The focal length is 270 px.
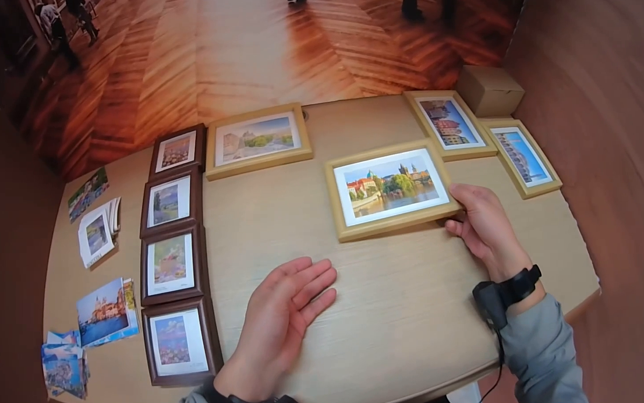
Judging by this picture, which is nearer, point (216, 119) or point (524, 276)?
point (524, 276)

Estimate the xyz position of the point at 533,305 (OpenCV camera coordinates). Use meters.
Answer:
(0.284, 0.130, 0.263)

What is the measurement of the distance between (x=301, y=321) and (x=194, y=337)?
0.504ft

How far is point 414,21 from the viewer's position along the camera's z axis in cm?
41.7

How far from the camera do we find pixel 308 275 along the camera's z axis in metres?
0.35

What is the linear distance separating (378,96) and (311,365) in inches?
21.11

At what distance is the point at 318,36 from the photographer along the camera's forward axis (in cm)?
42.4

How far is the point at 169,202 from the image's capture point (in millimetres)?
432

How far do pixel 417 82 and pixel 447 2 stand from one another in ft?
0.69

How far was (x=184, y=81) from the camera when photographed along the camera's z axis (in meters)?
0.43

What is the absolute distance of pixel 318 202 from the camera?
435 mm

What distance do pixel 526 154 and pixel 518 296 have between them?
0.37 metres

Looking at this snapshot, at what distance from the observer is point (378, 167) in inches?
17.38

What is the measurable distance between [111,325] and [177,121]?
420 millimetres

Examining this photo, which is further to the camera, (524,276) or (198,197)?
(198,197)

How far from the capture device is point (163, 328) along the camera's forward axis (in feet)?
1.04

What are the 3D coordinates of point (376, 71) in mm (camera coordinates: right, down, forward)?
(113, -272, 513)

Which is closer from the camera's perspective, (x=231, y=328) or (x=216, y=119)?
(x=231, y=328)

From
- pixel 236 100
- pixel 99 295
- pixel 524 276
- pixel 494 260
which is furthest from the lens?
pixel 236 100

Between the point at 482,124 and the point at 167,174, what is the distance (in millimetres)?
661

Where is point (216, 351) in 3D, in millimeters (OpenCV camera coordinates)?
(-143, 199, 307)

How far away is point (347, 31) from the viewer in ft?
1.39

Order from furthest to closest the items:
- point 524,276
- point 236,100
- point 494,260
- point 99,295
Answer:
point 236,100 > point 99,295 > point 494,260 > point 524,276
